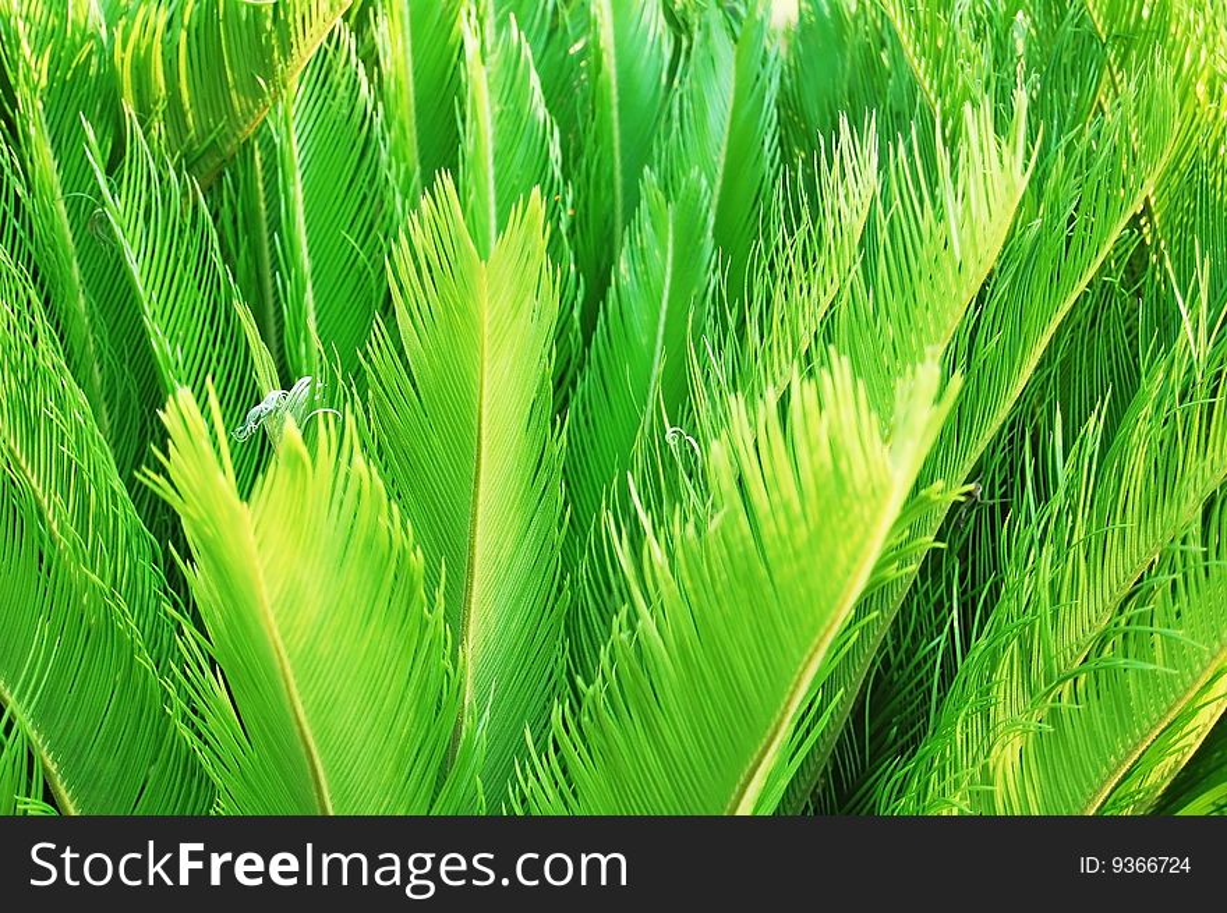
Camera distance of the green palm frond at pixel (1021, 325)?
1.51 m
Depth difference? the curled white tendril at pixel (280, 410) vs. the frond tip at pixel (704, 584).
0.21 m
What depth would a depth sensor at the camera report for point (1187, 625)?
1.44 m
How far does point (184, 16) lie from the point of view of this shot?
1.69 m
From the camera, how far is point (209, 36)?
1.69 m
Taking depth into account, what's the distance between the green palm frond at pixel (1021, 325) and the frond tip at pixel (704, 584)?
0.44 m
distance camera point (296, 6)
1.65 m
